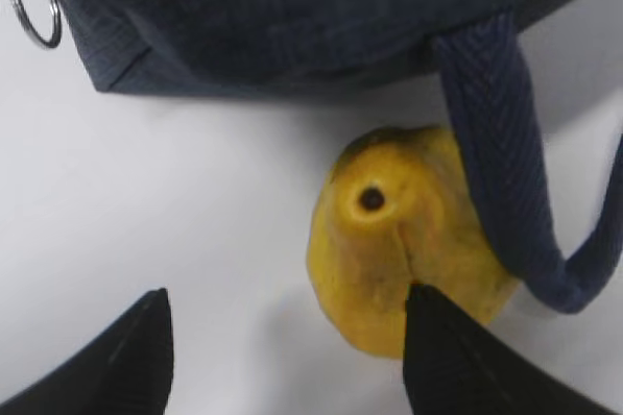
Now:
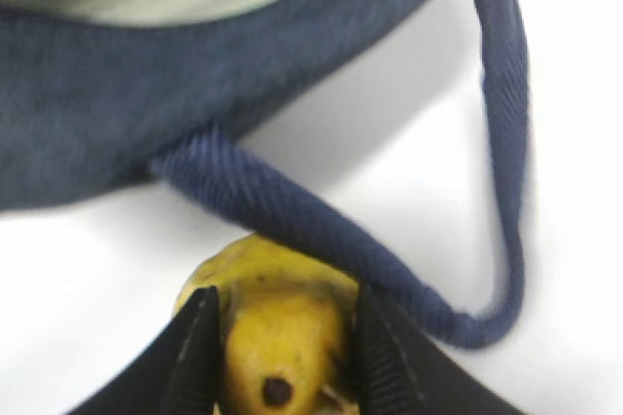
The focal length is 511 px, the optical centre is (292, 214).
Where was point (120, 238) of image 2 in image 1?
[292, 174]
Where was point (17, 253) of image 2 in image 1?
[195, 176]
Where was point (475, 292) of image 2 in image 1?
out of view
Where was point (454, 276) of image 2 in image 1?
out of view
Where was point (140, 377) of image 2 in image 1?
on the gripper
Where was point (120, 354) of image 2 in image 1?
[284, 284]
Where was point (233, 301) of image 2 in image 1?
moved
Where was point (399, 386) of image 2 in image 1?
on the gripper
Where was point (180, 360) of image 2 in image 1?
on the gripper
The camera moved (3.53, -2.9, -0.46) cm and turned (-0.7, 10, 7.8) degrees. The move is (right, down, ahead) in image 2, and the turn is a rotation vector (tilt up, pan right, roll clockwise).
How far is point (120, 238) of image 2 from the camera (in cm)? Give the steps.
Match in image 1: (292, 174)
Lens distortion: small
Without the rotation = (292, 174) rotated by (0.7, -10, -7.8) degrees = (196, 174)
Parallax in x = 196 - 120 = 76 px
Pixels from centre = 196 - 292 = -96 px
Depth = (focal length · move right - pixels from centre · move ahead) / parallax = (511 · 3.53 - (-96) · (-0.46)) / 76 = (1803.83 - 44.16) / 76 = 1759.67 / 76 = 23.2 cm
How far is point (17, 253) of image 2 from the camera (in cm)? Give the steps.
Match in image 1: (195, 176)
Lens distortion: small
Without the rotation = (195, 176) rotated by (0.7, -10, -7.8) degrees = (94, 188)
Parallax in x = 94 - 17 = 77 px
Pixels from centre = 94 - 292 = -198 px
Depth = (focal length · move right - pixels from centre · move ahead) / parallax = (511 · 3.53 - (-198) · (-0.46)) / 77 = (1803.83 - 91.08) / 77 = 1712.75 / 77 = 22.2 cm
